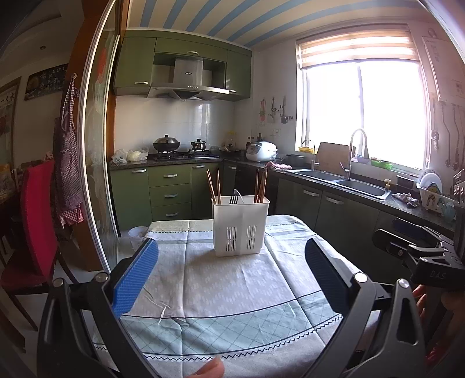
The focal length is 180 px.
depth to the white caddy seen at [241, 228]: 0.454 m.
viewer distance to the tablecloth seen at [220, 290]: 0.350 m.
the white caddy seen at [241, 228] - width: 0.137 m.
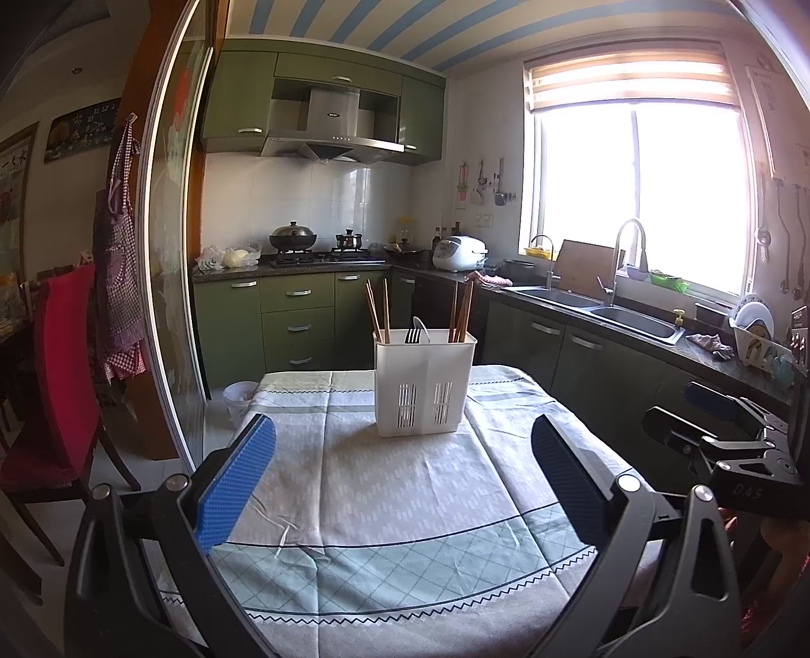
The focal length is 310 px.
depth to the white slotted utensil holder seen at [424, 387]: 0.446 m.
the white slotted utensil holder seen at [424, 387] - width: 0.138 m.
